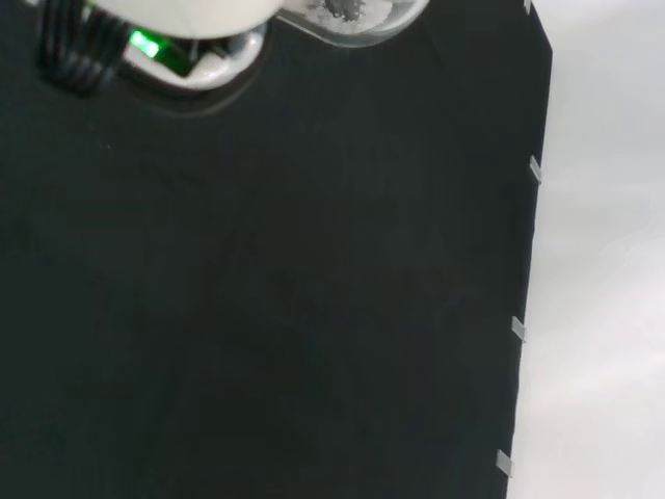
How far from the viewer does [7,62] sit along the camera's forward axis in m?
0.300

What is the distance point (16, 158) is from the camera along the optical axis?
299mm

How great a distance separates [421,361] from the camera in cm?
59.3

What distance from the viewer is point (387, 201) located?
0.569 metres

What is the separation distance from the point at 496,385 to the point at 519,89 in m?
0.413

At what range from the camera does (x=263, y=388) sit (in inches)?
16.49

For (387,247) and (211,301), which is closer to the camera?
(211,301)

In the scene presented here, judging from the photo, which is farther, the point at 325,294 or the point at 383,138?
the point at 383,138

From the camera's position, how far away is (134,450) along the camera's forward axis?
0.336 metres

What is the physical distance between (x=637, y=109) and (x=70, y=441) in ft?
2.618

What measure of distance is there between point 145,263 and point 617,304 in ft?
1.907

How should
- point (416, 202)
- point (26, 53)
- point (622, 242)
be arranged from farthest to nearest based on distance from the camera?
point (622, 242) → point (416, 202) → point (26, 53)

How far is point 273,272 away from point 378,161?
17.8cm

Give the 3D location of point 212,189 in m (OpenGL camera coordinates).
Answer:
(-0.077, 0.038, -0.398)

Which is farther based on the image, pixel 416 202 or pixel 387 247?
pixel 416 202

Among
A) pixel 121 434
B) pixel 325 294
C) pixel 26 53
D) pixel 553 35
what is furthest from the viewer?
pixel 553 35

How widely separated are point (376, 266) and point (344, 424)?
5.35 inches

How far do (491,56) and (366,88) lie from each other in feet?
1.068

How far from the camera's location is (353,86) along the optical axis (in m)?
0.542

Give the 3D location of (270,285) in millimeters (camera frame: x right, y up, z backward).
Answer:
(-44, -24, -434)

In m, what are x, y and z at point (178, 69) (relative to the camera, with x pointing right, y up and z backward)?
(-0.094, 0.108, -0.381)

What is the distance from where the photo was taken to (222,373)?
1.283 ft

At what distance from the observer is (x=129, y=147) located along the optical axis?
0.350 m
